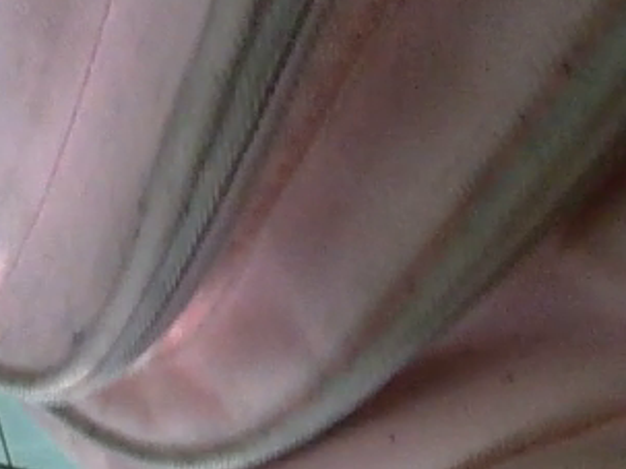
Q1. Identify the one closer to the camera: the spot at (527, 368) or the spot at (25, 364). Reply in plain English.
A1. The spot at (527, 368) is closer to the camera.

Q2. Which sits further from the lens, the spot at (602, 65) or the spot at (9, 362)? Reply in plain English.
A2. My answer is the spot at (9, 362).

Q3. How much farther into the scene does the spot at (166, 275) lie than the spot at (515, 405)? Reply in plain English.
A3. Roughly 2.2 cm farther from the camera.

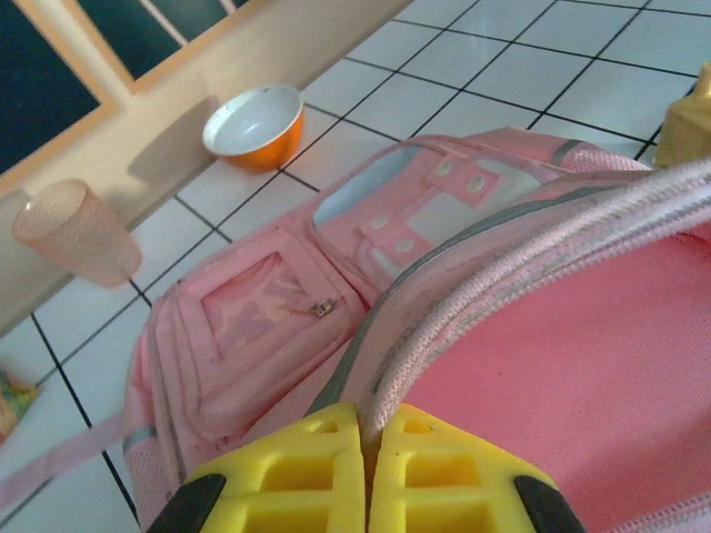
Q4. Identify the one closer to the camera: the spot at (397, 460) or the spot at (272, 147). Reply in plain English.
A4. The spot at (397, 460) is closer to the camera.

Q5. Which sits further from the lens, the spot at (671, 150) or the spot at (120, 203)? Reply in plain English.
A5. My answer is the spot at (120, 203).

Q6. How much farther into the scene does the spot at (361, 102) lie than the spot at (42, 73)? Reply in plain English.
A6. Roughly 11.2 cm farther from the camera.

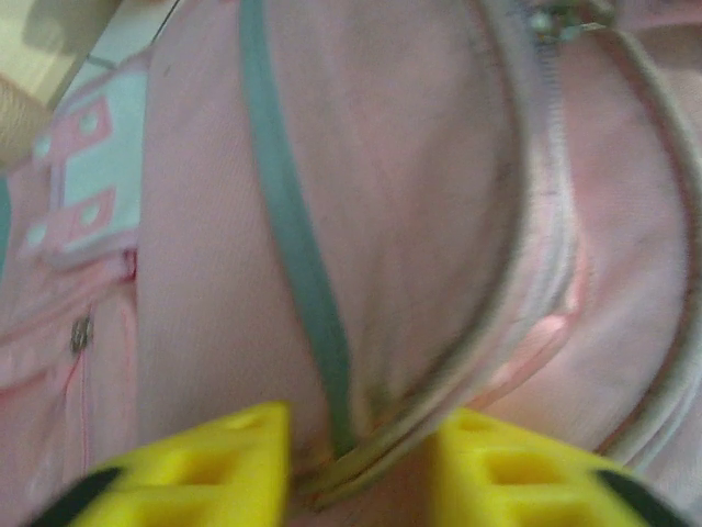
Q7. Which sits further from the lens, the spot at (77, 355) or the spot at (528, 437)? Reply in plain English.
A7. My answer is the spot at (77, 355).

